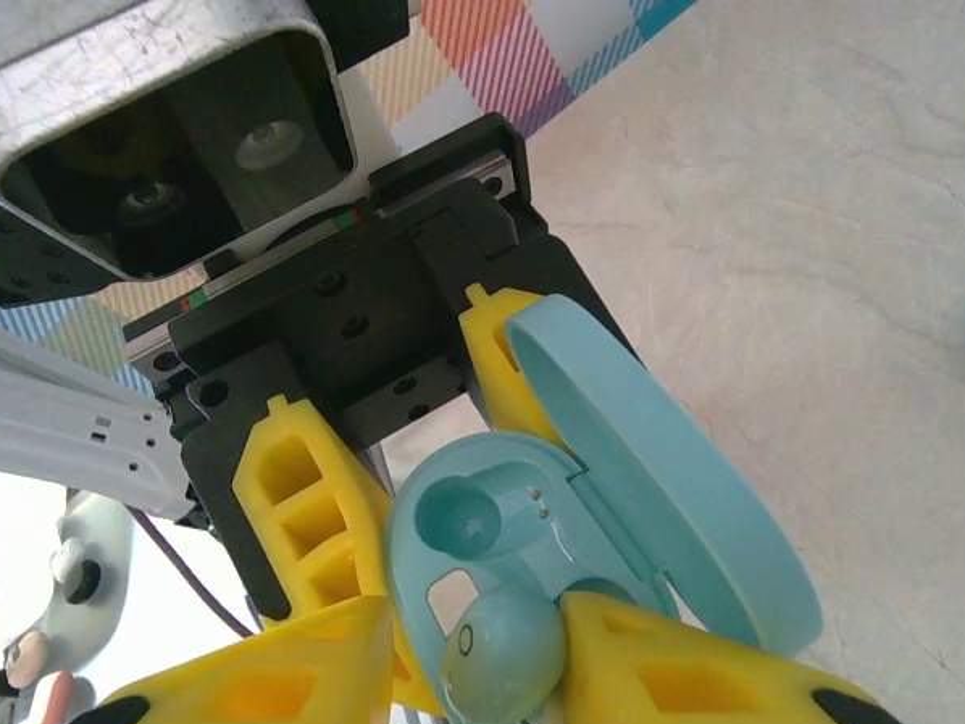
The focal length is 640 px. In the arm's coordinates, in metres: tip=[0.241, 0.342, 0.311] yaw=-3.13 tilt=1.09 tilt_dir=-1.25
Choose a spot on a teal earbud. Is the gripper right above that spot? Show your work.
Teal earbud: at (507, 644)
Going straight down, the gripper lands at: (475, 628)
Offset right in the picture: about 0.009 m
Offset up in the picture: about -0.004 m
Picture right, in the arm's axes = (cos(yaw), sin(yaw)) = (cos(-3.13), sin(-3.13)) = (-1.000, -0.012)
Picture up, in the arm's axes = (-sin(yaw), cos(yaw)) = (0.012, -1.000)
Move = offset right * picture right + offset up * picture up = 0.009 * (-1.000, -0.012) + (-0.004) * (0.012, -1.000) = (-0.009, 0.004) m
Target = tip + move = (0.241, 0.342) + (-0.009, 0.004) = (0.232, 0.346) m
Length of the move = sqrt((-0.009)^2 + 0.004^2) = 0.010 m
Lined up (within 0.02 m)? 0.010 < 0.02, so yes
